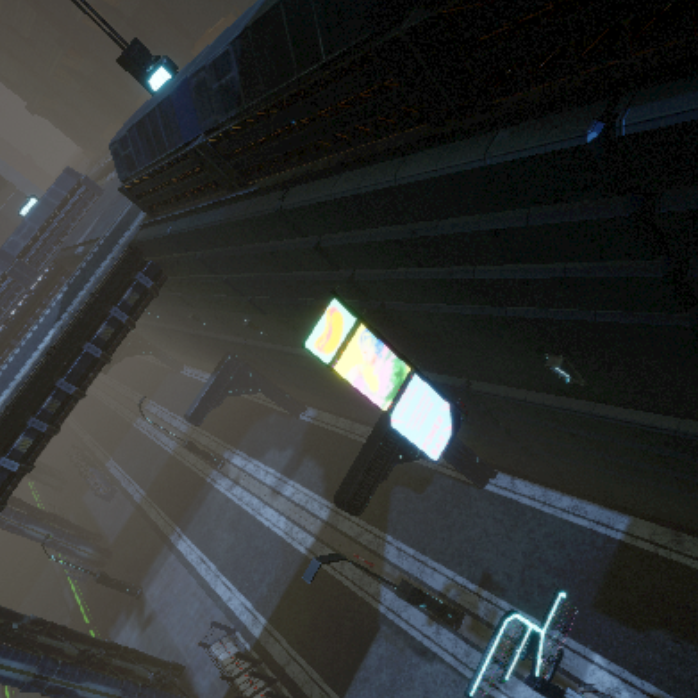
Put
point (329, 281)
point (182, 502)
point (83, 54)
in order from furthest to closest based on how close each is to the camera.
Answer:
point (83, 54), point (182, 502), point (329, 281)

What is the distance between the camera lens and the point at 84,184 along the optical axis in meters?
30.1

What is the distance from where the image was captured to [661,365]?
8.11 meters

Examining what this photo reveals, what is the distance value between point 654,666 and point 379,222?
11.8 metres

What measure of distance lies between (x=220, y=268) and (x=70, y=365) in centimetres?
642

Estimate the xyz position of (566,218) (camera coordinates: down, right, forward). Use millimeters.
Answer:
(-1402, 2360, 6250)

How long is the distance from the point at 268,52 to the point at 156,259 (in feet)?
38.1

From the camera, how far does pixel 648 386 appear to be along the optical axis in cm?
882

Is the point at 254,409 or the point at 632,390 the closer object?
the point at 632,390

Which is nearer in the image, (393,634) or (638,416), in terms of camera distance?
(638,416)

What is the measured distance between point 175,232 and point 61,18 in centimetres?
3559

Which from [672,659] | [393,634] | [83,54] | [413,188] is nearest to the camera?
[413,188]

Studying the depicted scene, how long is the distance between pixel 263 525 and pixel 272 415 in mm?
6671

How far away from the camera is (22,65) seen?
49255 millimetres

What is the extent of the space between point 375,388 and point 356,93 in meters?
6.27

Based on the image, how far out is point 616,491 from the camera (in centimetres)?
1424

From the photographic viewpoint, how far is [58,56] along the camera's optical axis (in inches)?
1658

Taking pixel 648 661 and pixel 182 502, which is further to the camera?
pixel 182 502

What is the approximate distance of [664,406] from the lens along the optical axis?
9.08 metres

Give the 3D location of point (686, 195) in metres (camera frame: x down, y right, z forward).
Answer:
(-1.38, 3.05, 5.23)

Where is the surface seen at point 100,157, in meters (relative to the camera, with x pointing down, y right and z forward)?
(-16.51, -21.55, 50.43)

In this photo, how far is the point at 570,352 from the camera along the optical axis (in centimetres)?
923

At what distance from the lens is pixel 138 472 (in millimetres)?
37423
